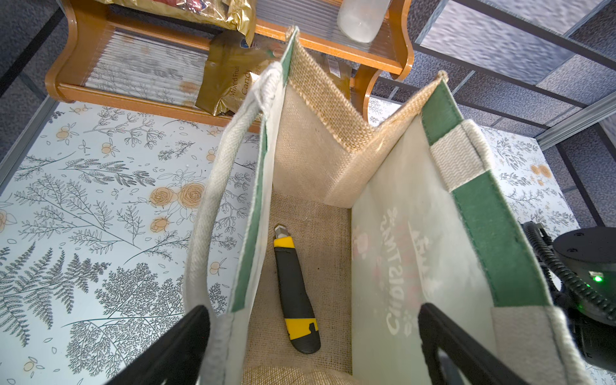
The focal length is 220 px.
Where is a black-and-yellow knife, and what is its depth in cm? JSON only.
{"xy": [295, 294], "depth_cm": 28.2}
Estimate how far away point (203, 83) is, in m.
0.36
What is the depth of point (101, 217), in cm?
27.8
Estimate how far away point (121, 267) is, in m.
0.26
